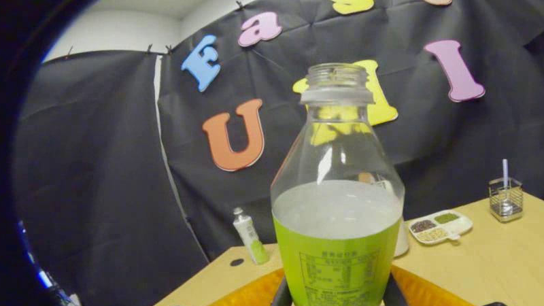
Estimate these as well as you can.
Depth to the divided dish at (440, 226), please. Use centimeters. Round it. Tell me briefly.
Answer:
The distance between the lens and the divided dish at (440, 226) is 41 centimetres.
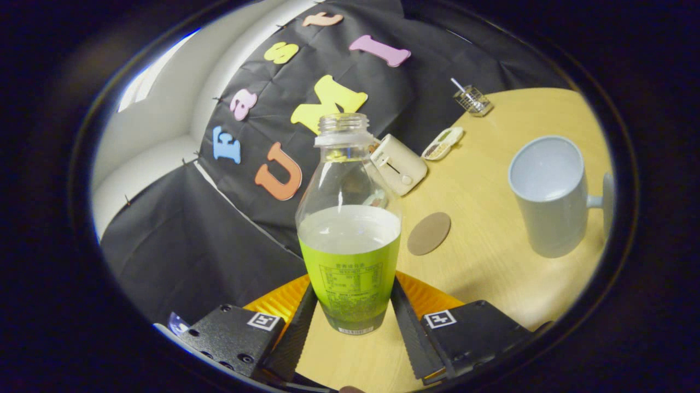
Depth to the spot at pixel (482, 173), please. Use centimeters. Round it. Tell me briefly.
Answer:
The distance between the lens and the spot at pixel (482, 173) is 28 centimetres.
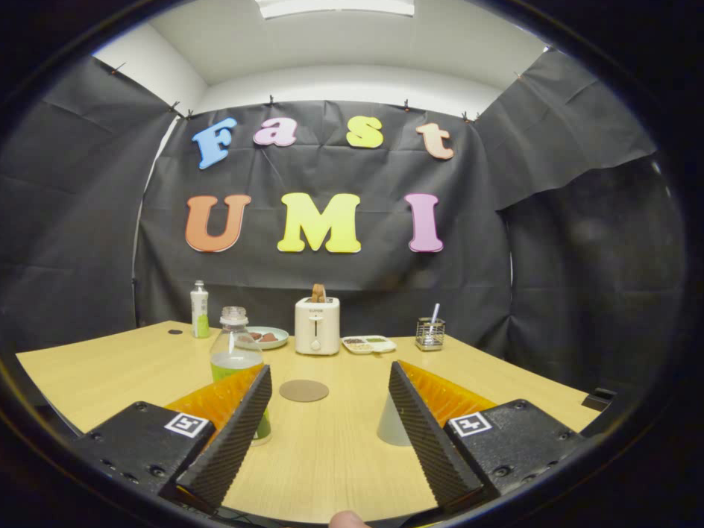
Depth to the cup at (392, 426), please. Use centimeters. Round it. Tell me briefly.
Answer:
The distance between the lens and the cup at (392, 426) is 22 centimetres.
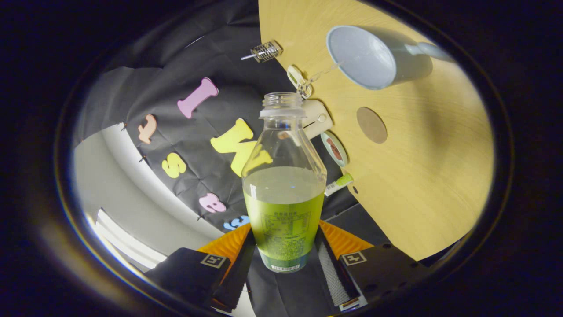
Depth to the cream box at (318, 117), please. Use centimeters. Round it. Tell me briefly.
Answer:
The distance between the lens and the cream box at (318, 117) is 47 centimetres.
